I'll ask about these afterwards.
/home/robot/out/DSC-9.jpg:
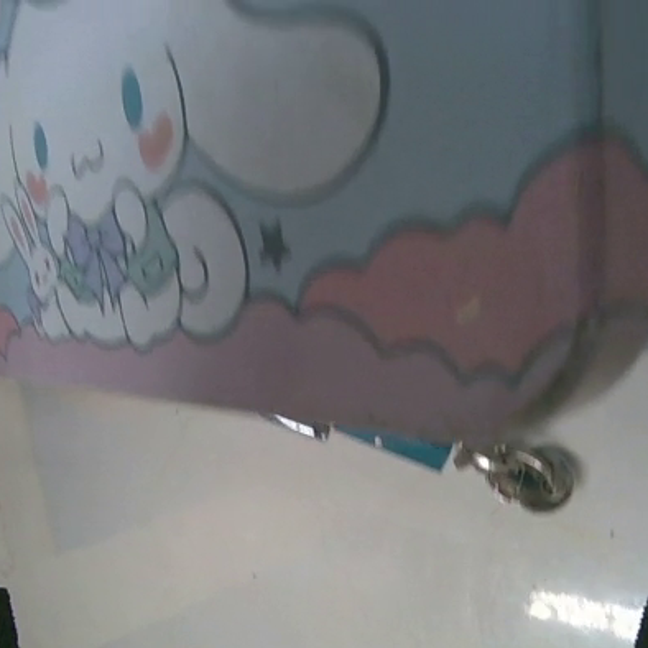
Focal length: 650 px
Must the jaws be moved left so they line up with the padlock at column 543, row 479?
no

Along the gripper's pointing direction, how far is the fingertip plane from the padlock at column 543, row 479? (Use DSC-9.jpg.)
roughly 5 centimeters

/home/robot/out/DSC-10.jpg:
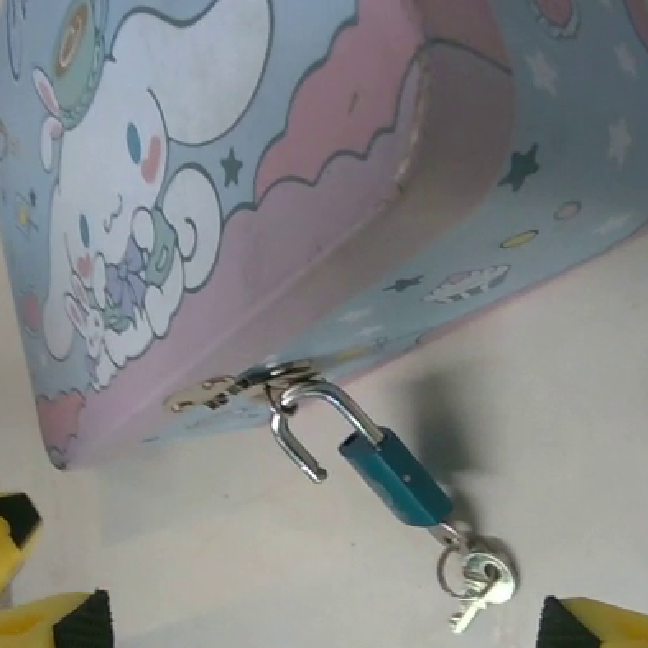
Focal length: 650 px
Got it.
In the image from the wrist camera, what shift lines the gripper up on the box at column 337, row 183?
right by 0 centimeters, then up by 6 centimeters

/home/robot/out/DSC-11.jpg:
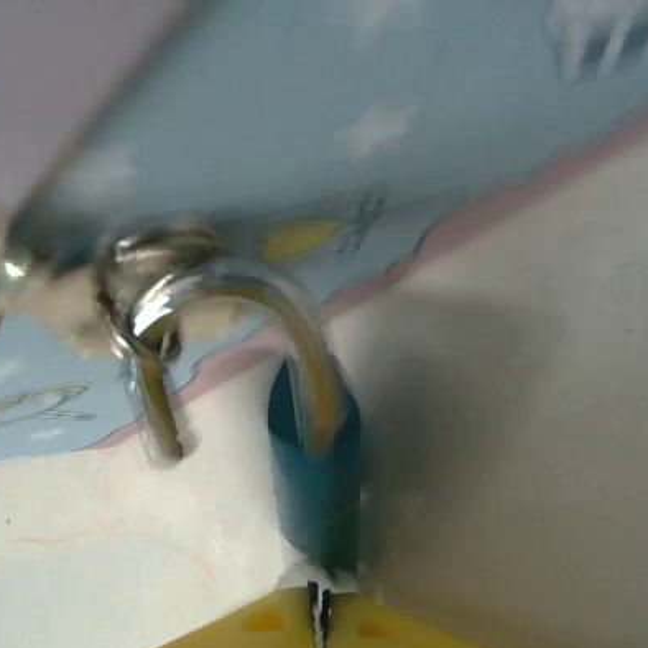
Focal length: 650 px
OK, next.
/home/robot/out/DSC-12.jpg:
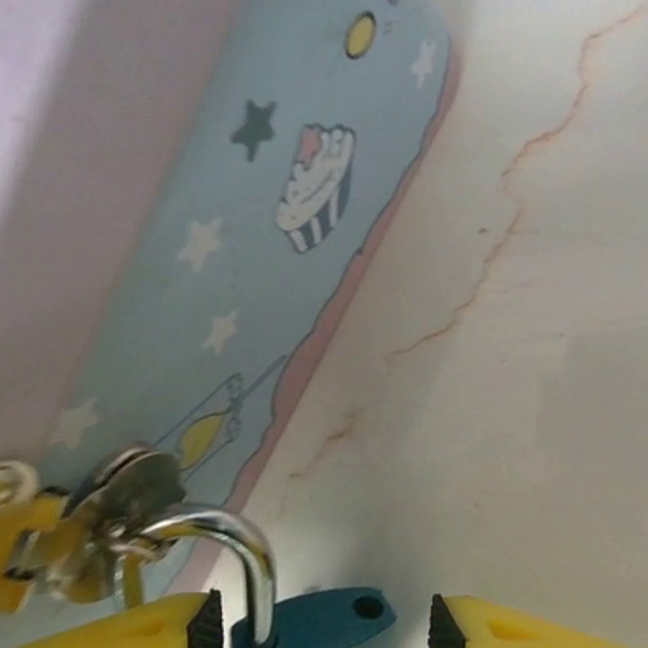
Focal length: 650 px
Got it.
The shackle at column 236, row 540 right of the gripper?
no

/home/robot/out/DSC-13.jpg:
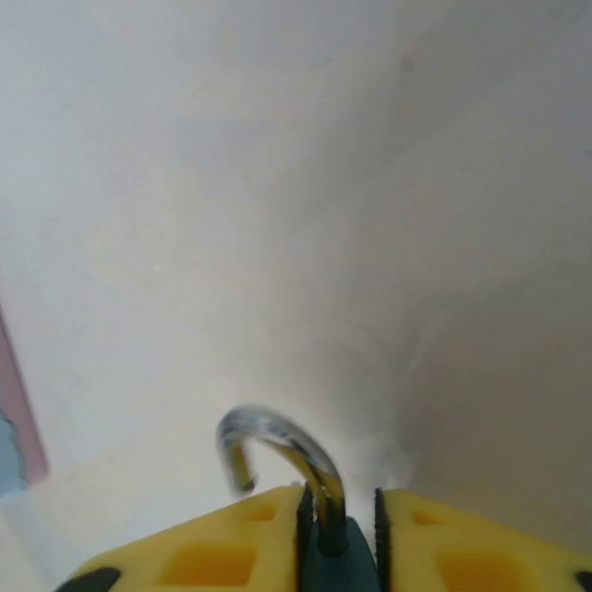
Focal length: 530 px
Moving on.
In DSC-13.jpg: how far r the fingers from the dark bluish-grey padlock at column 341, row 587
roughly 2 centimeters

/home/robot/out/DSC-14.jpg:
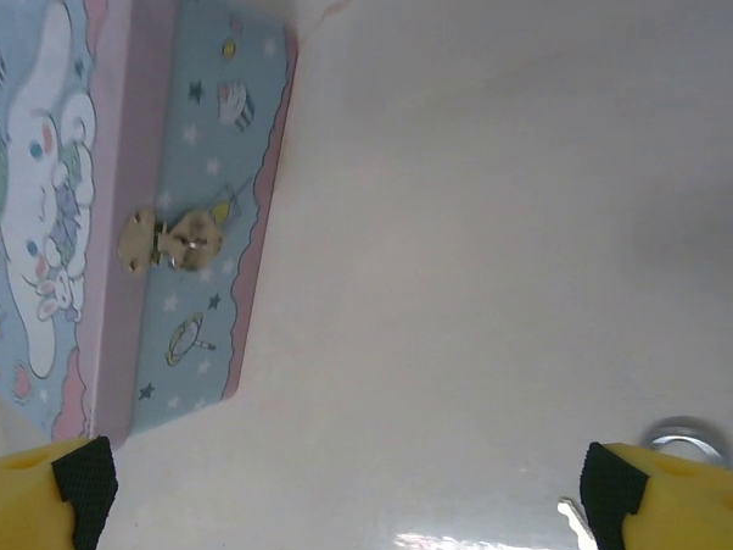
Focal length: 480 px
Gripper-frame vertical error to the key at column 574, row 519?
down by 6 centimeters

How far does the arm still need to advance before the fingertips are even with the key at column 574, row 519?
roughly 3 centimeters

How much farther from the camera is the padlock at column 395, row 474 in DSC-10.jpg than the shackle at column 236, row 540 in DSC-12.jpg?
7 centimeters

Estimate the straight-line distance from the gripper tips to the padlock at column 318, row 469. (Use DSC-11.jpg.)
roughly 3 centimeters

